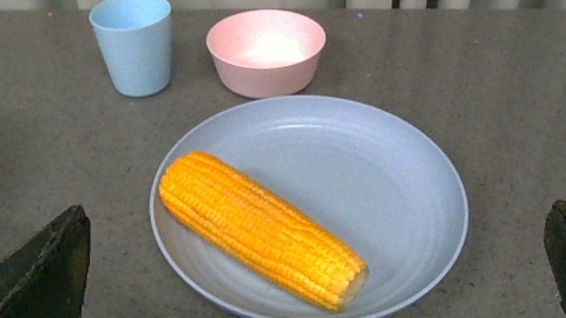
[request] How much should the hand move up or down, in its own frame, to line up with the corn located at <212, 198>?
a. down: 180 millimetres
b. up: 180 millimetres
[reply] a. down: 180 millimetres
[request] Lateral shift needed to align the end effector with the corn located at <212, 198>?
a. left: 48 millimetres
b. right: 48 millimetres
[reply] a. left: 48 millimetres
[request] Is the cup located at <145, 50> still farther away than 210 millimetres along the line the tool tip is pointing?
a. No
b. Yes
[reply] b. Yes
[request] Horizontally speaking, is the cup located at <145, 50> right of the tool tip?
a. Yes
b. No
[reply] b. No
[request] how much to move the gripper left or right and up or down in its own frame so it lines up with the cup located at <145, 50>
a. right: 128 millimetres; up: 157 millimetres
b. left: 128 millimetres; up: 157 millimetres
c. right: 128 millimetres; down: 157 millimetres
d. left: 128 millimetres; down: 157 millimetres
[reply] d. left: 128 millimetres; down: 157 millimetres
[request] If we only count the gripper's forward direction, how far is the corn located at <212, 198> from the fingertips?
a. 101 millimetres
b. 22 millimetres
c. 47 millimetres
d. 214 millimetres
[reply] d. 214 millimetres
